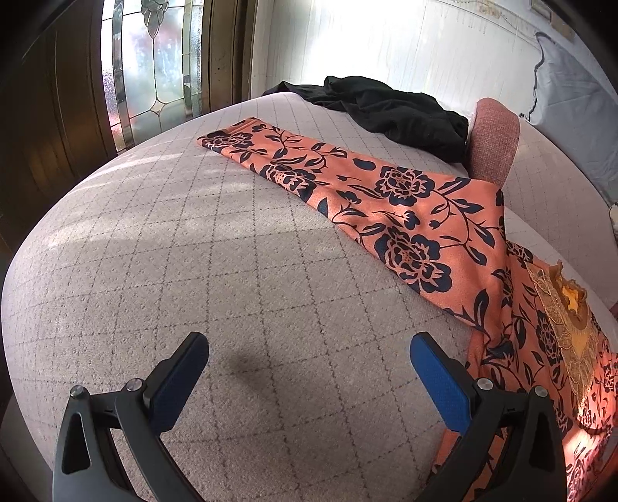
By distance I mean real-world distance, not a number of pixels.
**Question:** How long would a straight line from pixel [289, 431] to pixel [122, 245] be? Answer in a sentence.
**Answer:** The actual distance between pixel [289, 431] and pixel [122, 245] is close to 0.186 m.

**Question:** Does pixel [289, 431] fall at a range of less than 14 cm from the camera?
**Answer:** yes

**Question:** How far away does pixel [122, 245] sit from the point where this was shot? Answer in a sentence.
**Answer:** Pixel [122, 245] is at a depth of 0.154 m.

